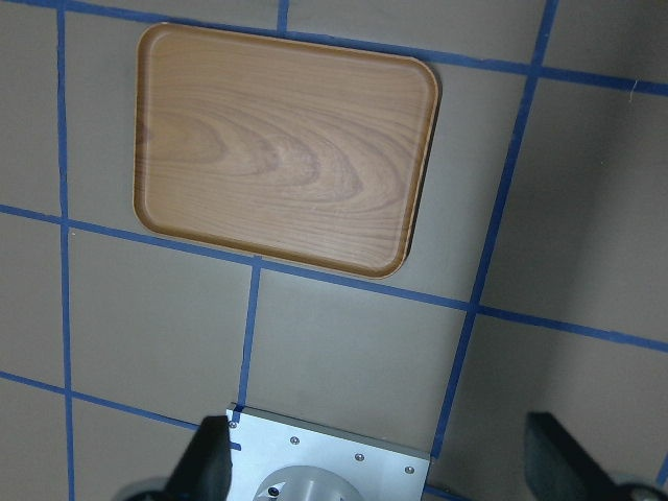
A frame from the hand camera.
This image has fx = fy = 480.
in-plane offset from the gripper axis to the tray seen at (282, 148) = 7 cm to the left, 13 cm up.
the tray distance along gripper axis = 35 cm.
